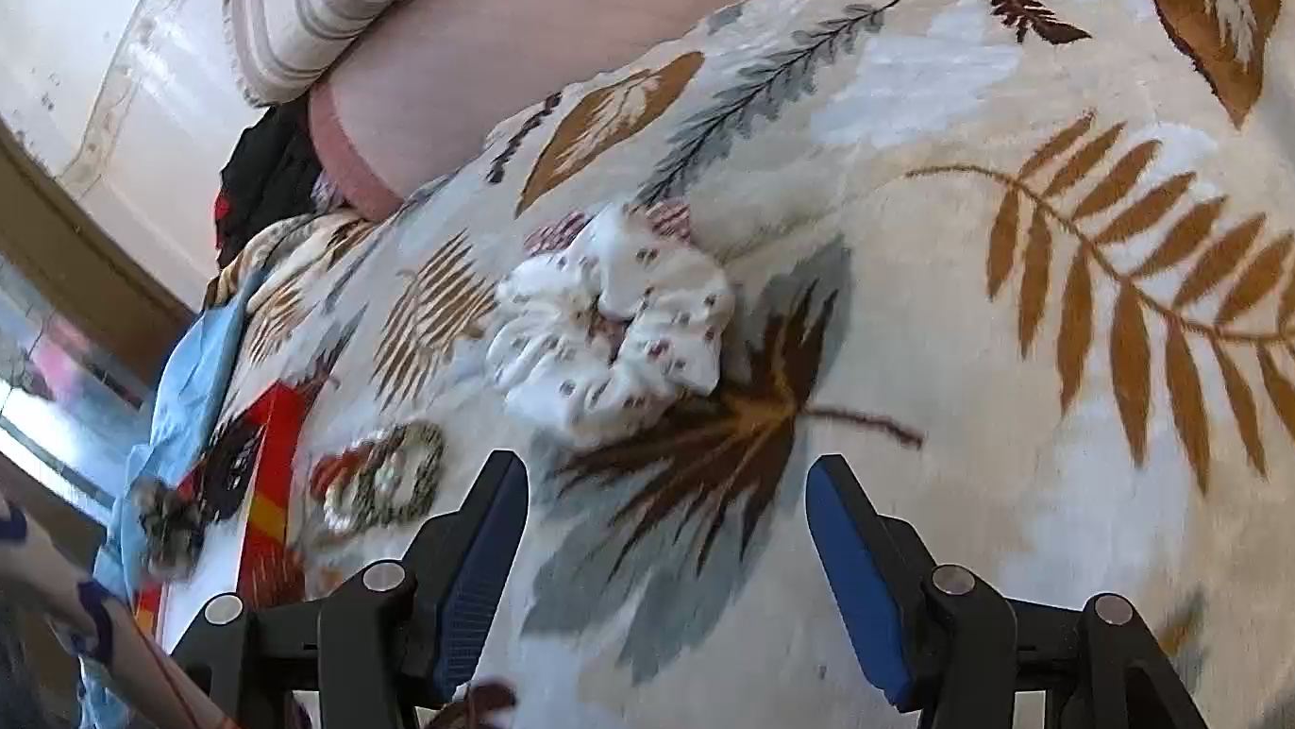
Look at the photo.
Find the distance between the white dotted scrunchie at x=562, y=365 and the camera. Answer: 19.4 centimeters
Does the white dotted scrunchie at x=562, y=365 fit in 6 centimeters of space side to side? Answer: No
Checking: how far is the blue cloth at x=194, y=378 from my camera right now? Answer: 63.7 centimeters
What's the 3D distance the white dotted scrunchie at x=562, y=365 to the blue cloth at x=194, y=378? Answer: 79.3 centimeters
